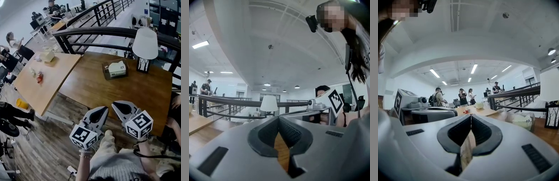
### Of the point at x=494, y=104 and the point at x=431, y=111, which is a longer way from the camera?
point at x=494, y=104

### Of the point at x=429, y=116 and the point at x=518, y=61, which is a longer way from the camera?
point at x=518, y=61

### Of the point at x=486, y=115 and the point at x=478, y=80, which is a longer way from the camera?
point at x=478, y=80

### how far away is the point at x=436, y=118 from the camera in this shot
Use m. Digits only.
0.091

